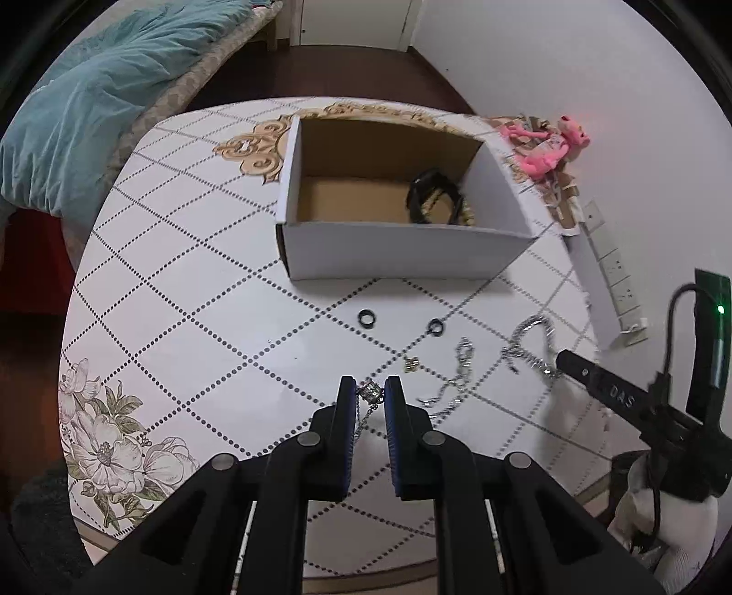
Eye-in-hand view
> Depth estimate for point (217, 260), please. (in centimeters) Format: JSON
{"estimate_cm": 20.1}
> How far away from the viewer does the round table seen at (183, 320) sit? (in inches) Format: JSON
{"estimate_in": 7.1}
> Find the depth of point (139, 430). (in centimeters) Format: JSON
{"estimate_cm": 14.2}
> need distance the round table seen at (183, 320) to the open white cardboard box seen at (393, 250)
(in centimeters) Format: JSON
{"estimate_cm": 16.3}
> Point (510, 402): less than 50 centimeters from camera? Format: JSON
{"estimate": true}
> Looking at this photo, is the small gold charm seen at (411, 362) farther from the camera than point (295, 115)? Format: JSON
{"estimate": false}
